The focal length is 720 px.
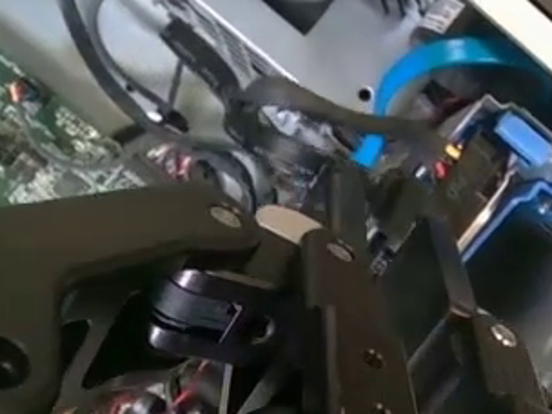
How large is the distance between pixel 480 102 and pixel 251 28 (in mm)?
94

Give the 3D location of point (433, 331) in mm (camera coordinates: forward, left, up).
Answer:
(123, -27, -22)

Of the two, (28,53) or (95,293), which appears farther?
(28,53)

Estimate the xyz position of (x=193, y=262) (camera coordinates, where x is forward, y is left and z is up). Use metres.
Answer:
(0.109, 0.012, -0.008)

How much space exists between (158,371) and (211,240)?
21mm

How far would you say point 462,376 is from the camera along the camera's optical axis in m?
0.115

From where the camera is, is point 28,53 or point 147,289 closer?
point 147,289

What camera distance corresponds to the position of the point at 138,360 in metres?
0.101

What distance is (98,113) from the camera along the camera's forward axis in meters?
0.347

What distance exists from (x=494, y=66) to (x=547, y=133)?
0.079ft

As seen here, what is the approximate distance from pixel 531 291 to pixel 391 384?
19.7 cm

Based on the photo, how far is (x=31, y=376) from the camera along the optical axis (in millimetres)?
71

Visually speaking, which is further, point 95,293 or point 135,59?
point 135,59

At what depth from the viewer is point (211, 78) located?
13.46 inches

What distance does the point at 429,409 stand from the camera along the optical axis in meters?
0.115

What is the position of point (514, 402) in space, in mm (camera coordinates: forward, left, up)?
(97, -34, -27)

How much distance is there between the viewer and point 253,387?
0.109 metres

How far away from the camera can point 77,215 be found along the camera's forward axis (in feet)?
0.322

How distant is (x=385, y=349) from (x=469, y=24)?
138mm

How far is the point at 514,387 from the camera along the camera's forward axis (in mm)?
106

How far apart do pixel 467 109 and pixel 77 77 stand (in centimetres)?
21.1
